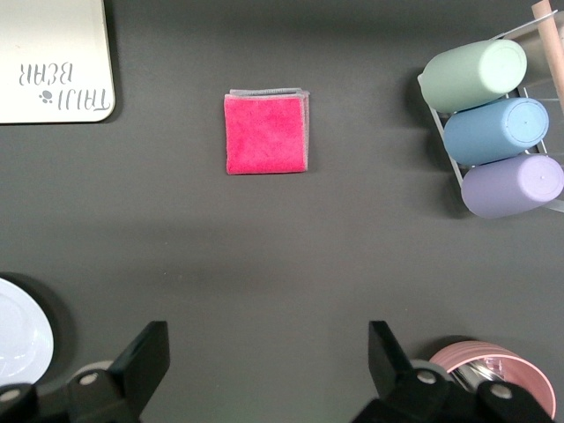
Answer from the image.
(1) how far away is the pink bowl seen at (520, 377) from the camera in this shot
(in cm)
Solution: 53.3 centimetres
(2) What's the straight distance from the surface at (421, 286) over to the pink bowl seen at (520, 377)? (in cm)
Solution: 20.1 centimetres
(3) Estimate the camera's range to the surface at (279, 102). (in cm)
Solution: 49.3 centimetres
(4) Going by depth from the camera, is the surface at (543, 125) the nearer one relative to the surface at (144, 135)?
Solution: Yes
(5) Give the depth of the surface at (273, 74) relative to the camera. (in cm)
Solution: 50.0 centimetres
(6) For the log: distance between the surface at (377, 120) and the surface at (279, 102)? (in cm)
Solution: 14.9 centimetres
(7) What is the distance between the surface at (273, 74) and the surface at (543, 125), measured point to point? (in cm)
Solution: 34.4 centimetres
